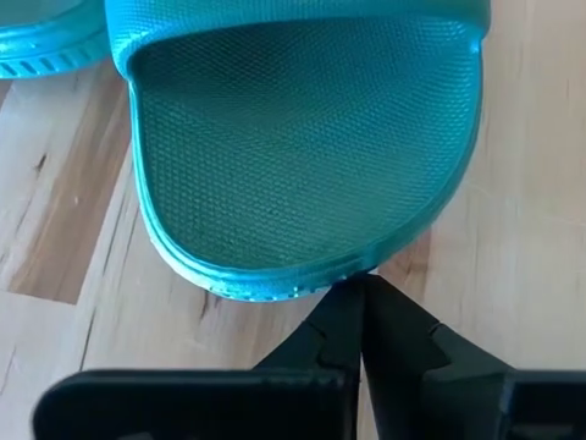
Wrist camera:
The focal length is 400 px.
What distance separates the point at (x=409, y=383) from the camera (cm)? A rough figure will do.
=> 6 cm
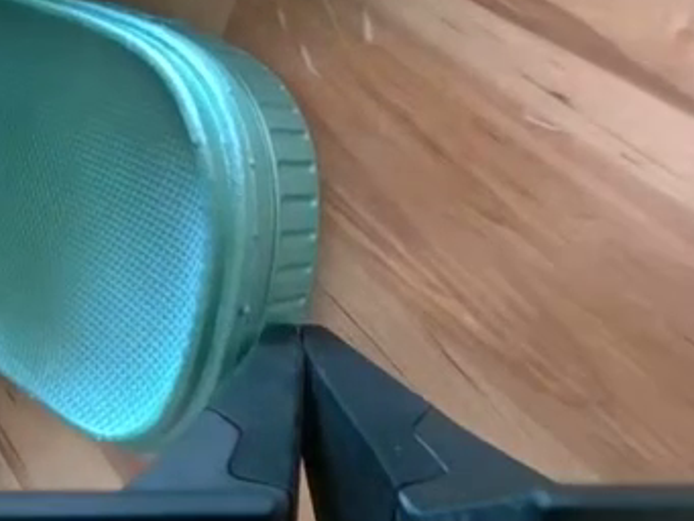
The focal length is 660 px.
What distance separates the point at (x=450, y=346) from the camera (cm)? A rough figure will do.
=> 11 cm
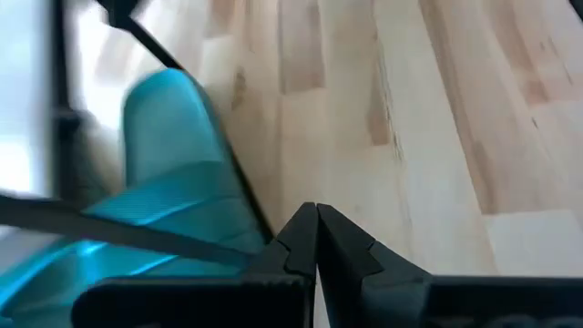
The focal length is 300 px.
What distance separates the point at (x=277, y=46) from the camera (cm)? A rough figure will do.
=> 31 cm
